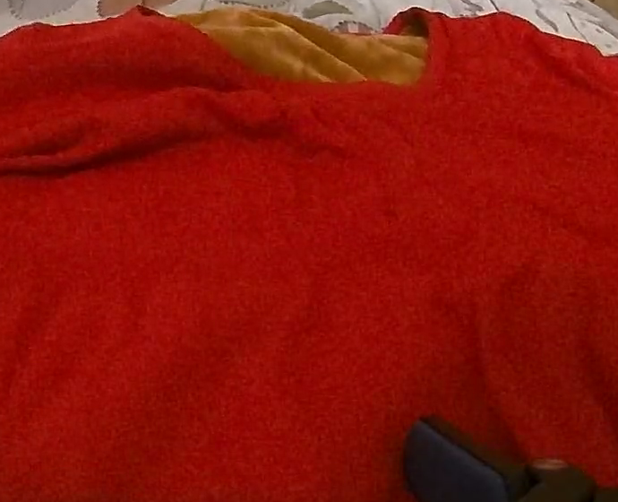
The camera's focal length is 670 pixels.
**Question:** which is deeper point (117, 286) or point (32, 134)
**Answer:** point (32, 134)

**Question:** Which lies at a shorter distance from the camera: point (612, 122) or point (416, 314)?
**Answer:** point (416, 314)

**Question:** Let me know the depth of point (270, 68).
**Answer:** 30.0 centimetres

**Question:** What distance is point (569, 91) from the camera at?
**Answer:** 33.7 centimetres

